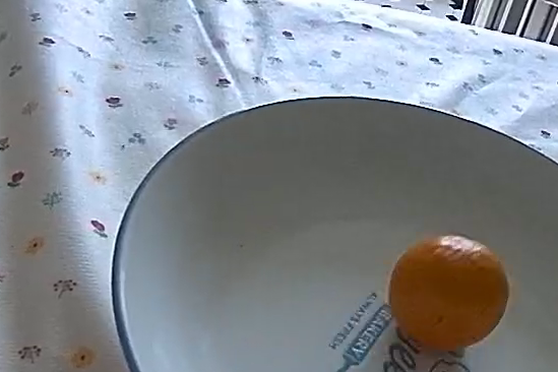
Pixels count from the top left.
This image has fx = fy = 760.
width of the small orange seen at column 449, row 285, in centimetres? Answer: 4.0 centimetres
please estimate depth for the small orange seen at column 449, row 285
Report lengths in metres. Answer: 0.242 metres
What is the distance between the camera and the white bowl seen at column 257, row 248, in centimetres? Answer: 26.6 centimetres
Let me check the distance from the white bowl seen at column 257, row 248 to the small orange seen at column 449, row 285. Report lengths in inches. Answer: 2.7 inches
